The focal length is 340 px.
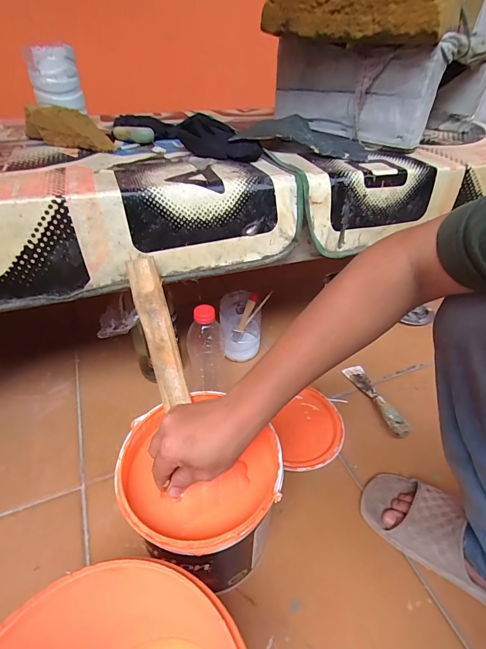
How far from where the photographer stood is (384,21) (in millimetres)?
519

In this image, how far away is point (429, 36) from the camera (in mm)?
516

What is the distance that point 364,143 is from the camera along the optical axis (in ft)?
2.09

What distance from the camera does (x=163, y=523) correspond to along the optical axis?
35.9 cm

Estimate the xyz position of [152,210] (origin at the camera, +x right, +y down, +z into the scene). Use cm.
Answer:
(-11.2, -14.1, 42.4)

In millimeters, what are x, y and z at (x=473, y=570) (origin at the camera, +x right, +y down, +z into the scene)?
(277, 294, 411)

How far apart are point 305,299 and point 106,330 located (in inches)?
17.19

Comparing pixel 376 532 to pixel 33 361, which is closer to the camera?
pixel 376 532

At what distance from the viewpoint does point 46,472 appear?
54.9 cm

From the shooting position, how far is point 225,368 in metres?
0.74

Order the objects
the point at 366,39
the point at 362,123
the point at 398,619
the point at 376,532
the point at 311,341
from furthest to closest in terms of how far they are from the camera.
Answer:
the point at 362,123 → the point at 366,39 → the point at 376,532 → the point at 398,619 → the point at 311,341

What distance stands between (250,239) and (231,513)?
33.7 centimetres

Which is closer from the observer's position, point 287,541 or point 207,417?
point 207,417

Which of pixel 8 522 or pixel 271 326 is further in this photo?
pixel 271 326

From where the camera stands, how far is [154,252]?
0.45 meters

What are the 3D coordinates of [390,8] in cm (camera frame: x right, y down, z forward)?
(22.0, -47.1, 51.1)

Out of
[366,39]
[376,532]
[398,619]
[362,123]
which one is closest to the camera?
[398,619]

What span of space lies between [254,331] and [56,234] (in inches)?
17.81

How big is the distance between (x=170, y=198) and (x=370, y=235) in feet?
1.06

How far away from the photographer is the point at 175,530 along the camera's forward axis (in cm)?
35.3

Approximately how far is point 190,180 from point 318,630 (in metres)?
0.57

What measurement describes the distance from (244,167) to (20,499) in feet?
1.96

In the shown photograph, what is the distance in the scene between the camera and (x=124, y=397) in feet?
2.18
